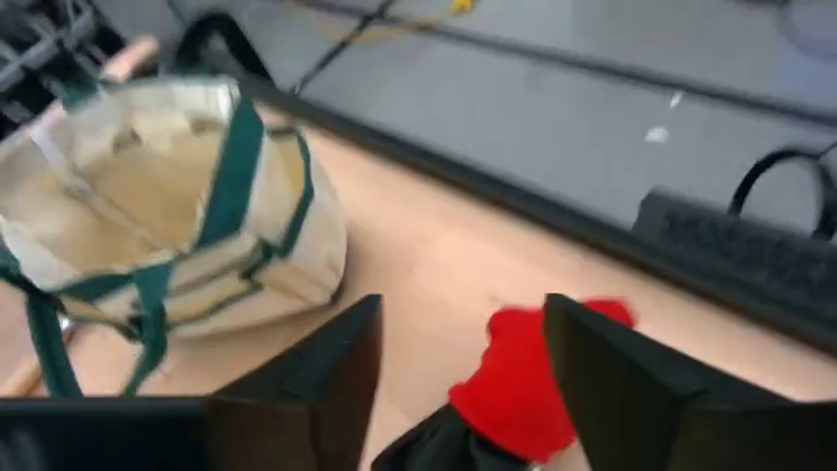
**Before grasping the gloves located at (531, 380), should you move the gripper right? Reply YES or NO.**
YES

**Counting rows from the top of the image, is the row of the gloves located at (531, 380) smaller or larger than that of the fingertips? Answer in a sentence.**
The row number is larger for the gloves located at (531, 380).

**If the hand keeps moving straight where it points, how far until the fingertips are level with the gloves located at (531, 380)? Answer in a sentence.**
The gripper's remaining advance to be level with the gloves located at (531, 380) is 72 mm.

